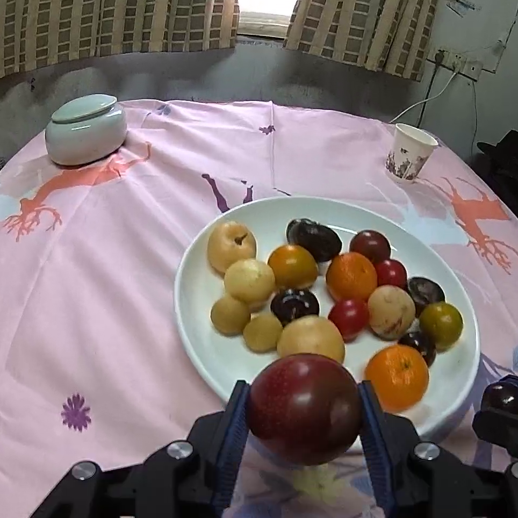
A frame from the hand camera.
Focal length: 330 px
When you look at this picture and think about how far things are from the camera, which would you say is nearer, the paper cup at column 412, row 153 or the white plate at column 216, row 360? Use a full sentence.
Between the paper cup at column 412, row 153 and the white plate at column 216, row 360, the one closer to the camera is the white plate.
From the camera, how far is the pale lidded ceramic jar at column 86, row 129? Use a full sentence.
The pale lidded ceramic jar at column 86, row 129 appears at a camera distance of 34.2 cm.
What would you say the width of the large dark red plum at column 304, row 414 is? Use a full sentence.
Edge to edge, the large dark red plum at column 304, row 414 spans 3.7 cm.
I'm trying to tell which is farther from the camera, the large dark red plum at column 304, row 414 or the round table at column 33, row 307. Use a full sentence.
Of the large dark red plum at column 304, row 414 and the round table at column 33, row 307, the more distant from the viewpoint is the round table.
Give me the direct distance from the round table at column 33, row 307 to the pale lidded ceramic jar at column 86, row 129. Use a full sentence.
The distance of the round table at column 33, row 307 from the pale lidded ceramic jar at column 86, row 129 is about 28.4 cm.
